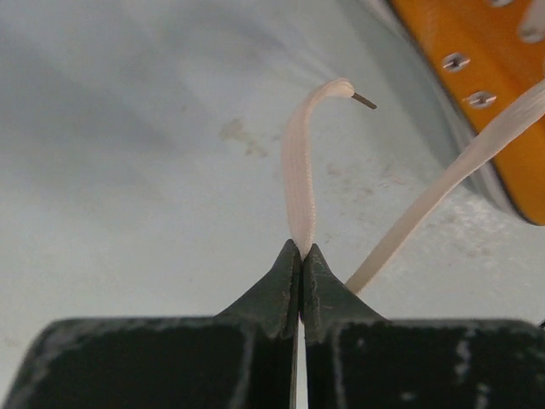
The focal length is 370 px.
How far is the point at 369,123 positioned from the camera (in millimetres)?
183

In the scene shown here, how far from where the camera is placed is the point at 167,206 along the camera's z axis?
0.18 meters

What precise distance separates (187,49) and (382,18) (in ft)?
0.27

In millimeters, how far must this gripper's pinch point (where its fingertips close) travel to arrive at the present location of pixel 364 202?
67

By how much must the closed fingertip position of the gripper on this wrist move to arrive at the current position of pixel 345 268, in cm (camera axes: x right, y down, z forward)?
(3.1, 2.0, 6.6)

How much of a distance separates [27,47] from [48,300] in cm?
11.8

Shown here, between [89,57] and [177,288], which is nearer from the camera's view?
[89,57]

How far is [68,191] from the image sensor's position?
174 mm

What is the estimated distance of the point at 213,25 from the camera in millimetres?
156

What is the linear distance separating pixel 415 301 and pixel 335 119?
135 millimetres

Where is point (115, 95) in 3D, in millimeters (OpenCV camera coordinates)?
(-66, -46, 161)

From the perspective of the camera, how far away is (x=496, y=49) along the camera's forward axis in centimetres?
12.9

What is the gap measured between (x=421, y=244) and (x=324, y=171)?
0.270 feet

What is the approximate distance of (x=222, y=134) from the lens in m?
0.17

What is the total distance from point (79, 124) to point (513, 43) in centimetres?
17.6

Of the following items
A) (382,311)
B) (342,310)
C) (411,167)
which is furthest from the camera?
(382,311)

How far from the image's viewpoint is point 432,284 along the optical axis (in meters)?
0.23

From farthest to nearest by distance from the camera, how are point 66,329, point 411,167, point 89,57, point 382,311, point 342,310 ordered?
point 382,311 → point 411,167 → point 89,57 → point 342,310 → point 66,329

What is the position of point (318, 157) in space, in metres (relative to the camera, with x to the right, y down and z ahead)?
(0.024, -0.024, 0.186)

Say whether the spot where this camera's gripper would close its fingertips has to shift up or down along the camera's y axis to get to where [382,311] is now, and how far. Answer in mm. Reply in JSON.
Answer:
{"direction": "down", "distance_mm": 52}

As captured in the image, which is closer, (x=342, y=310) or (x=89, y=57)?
(x=342, y=310)

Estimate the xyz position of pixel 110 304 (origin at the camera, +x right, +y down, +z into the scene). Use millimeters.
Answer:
(-84, 52, 199)

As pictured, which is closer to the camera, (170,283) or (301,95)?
(301,95)

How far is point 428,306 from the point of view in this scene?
9.36 inches

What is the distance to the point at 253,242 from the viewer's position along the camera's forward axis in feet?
0.65

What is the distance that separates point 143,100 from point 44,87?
37 millimetres

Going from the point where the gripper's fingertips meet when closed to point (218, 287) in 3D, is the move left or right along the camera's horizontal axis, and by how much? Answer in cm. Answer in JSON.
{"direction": "left", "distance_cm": 4.2}
